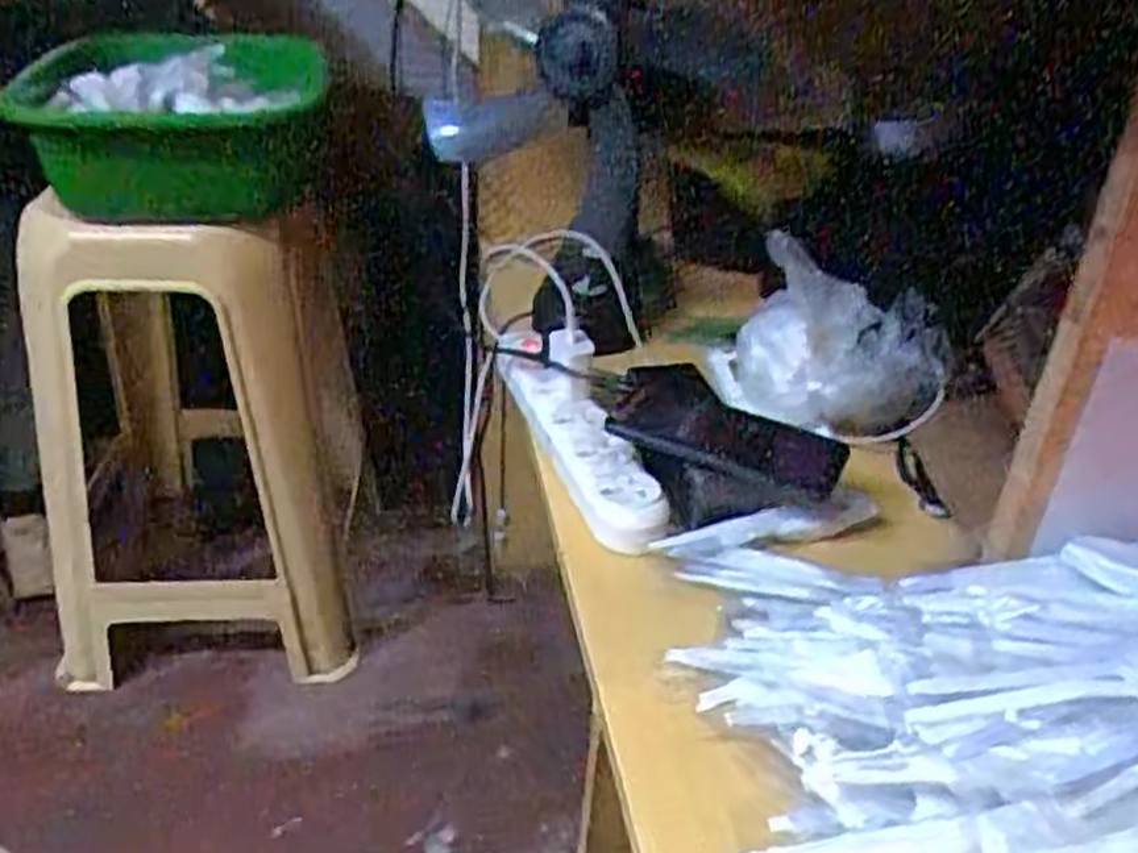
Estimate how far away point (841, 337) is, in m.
0.731
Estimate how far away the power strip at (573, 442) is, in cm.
74.1
